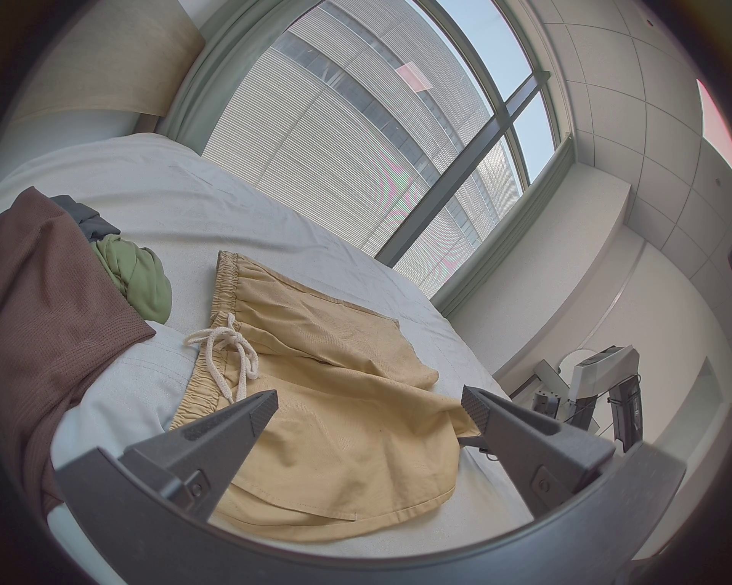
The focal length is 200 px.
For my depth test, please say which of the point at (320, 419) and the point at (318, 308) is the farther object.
point at (318, 308)
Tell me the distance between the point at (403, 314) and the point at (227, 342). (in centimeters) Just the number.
63.5
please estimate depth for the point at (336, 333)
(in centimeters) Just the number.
33.1
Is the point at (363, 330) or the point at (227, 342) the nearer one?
point at (227, 342)
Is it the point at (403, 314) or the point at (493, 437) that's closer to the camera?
point at (493, 437)
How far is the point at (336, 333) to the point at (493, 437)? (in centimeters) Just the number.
28.9
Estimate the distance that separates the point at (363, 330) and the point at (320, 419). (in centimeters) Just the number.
23.1
